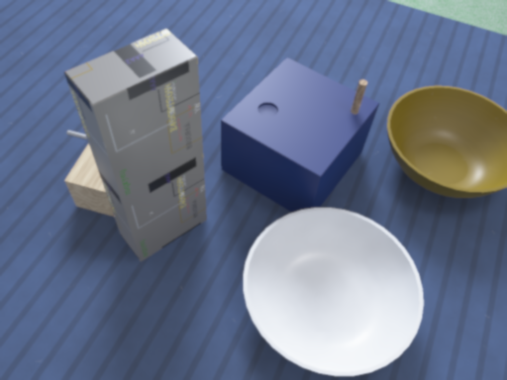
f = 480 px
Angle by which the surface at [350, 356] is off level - 38 degrees
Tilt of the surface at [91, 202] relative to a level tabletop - 90 degrees
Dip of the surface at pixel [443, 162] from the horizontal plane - 0 degrees
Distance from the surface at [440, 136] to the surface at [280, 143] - 22 cm
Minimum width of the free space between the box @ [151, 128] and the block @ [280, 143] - 5 cm
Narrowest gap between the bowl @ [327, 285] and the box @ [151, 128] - 6 cm
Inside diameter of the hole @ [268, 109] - 2 cm
